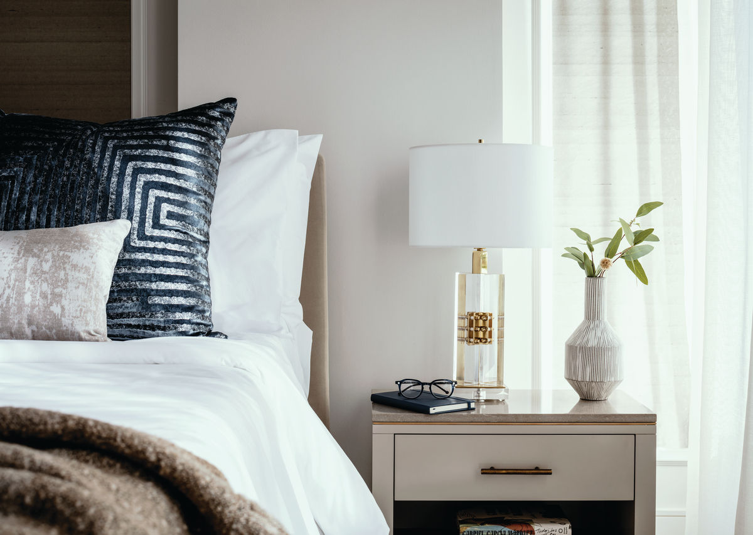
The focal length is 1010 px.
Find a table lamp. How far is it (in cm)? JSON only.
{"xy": [481, 222], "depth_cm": 218.5}
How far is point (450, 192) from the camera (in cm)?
220.1
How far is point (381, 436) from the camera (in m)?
2.157
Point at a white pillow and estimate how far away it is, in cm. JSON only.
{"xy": [259, 230], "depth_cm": 223.9}
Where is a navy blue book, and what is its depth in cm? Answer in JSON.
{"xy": [424, 402], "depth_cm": 218.8}
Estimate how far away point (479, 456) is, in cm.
216.1
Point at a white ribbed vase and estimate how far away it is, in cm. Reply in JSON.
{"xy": [593, 347], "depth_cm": 224.4}
